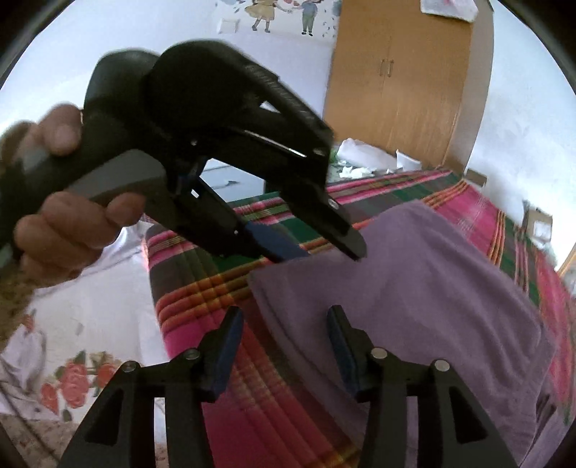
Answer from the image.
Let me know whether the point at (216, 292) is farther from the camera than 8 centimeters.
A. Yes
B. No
A
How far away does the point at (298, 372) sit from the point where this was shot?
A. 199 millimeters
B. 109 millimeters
B
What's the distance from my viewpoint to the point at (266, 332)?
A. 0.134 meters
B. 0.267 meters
A
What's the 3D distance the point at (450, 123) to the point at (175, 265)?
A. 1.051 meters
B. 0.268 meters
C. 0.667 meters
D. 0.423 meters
A
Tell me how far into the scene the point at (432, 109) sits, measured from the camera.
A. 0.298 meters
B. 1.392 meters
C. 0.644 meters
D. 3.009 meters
C
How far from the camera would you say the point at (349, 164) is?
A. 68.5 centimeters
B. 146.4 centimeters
A
